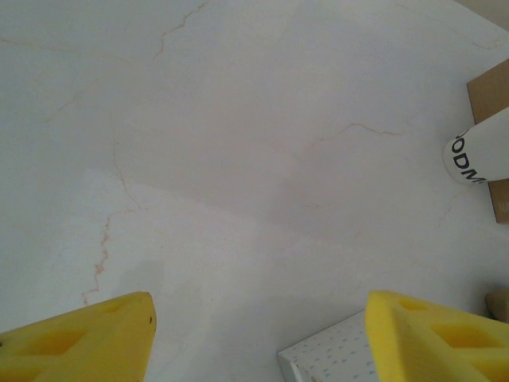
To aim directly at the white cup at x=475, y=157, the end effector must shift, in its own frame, down.
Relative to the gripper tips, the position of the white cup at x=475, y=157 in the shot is higher.
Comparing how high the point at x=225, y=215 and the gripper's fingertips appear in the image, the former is higher.
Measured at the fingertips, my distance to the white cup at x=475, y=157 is 14.4 in.
